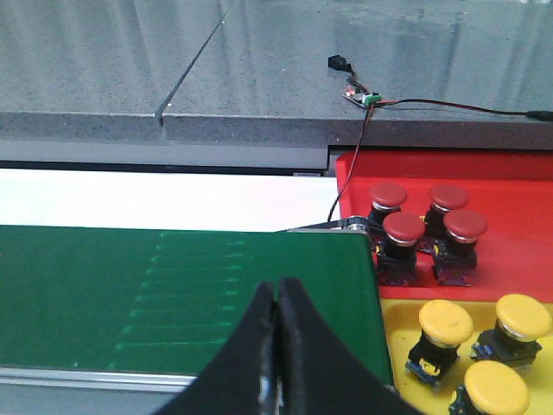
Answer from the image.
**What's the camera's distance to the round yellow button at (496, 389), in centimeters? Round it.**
27cm

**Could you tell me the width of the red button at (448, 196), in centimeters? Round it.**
4cm

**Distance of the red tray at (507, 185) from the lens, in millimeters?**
569mm

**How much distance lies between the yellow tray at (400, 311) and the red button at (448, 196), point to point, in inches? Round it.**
5in

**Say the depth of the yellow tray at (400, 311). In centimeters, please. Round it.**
39cm

